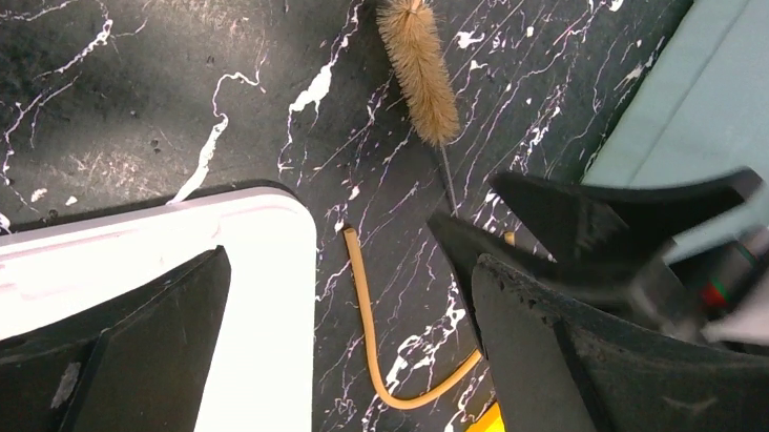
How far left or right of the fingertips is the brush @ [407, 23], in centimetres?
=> Roughly 2.6 centimetres right for the brush @ [407, 23].
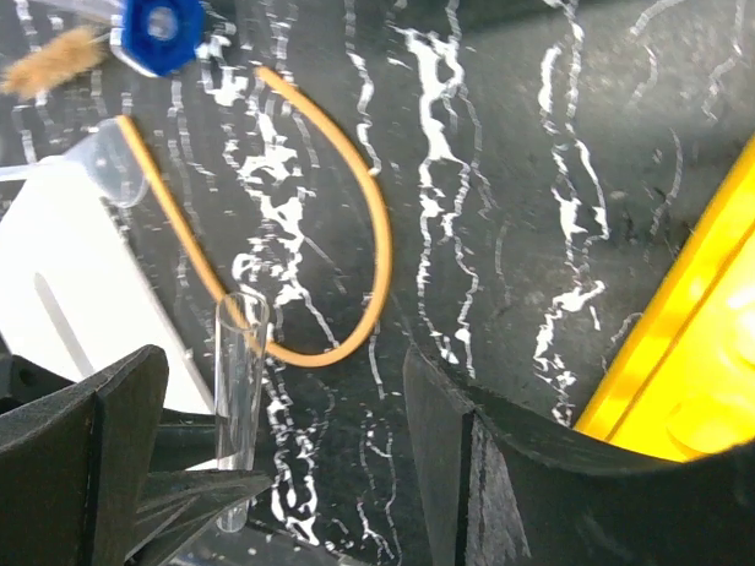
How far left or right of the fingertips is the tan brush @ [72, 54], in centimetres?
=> Roughly 15.0 centimetres left for the tan brush @ [72, 54].
